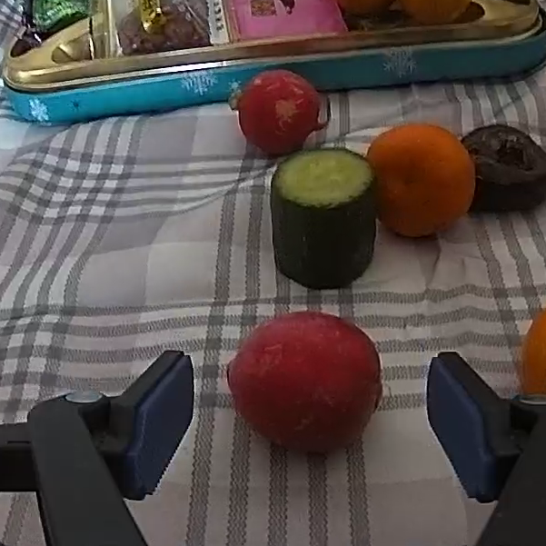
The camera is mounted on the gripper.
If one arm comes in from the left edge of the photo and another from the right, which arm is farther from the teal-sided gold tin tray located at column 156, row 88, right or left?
right
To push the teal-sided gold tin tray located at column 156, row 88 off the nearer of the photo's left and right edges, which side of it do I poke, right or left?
right
